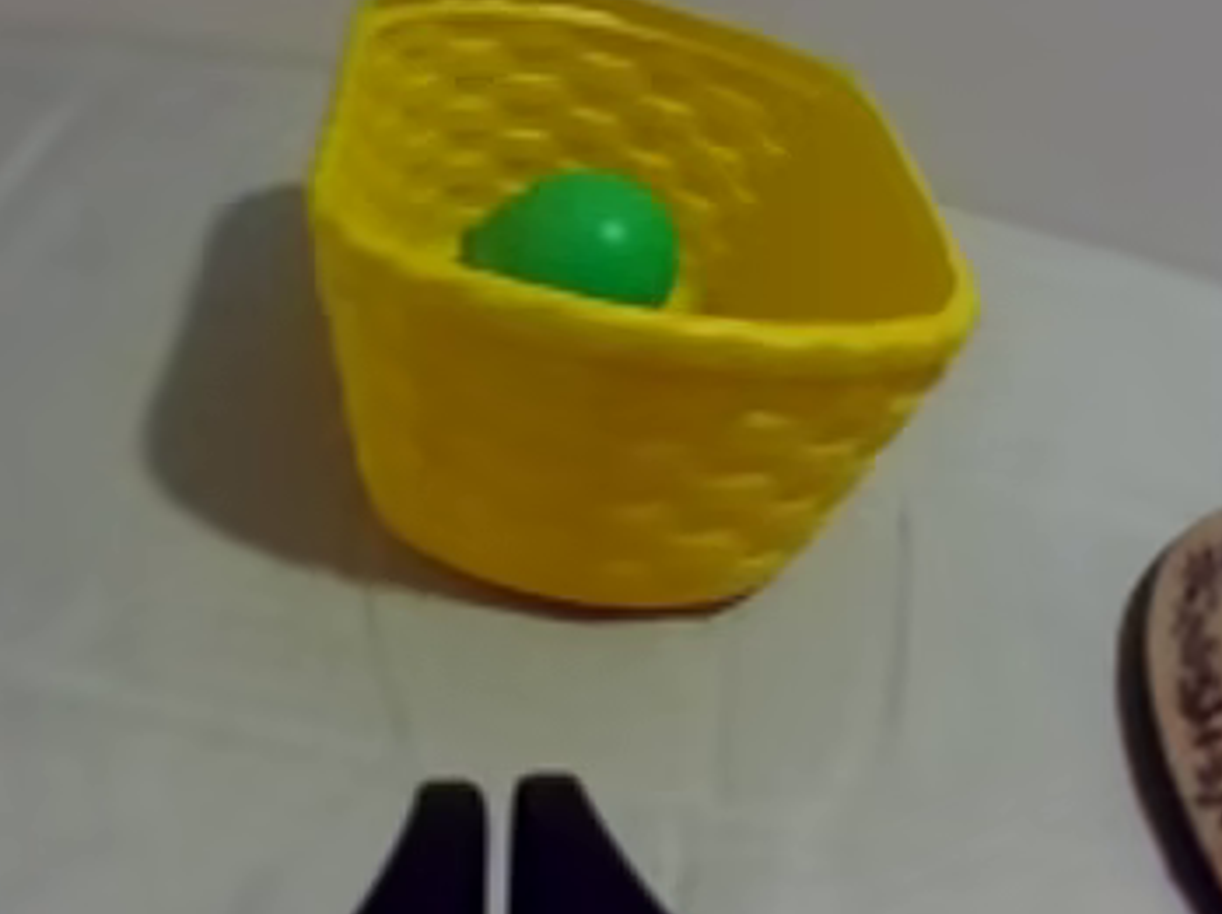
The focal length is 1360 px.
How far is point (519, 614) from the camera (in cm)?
40.4
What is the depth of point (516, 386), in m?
0.333
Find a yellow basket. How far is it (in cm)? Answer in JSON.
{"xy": [611, 449], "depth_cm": 34.6}
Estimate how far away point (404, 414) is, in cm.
36.1
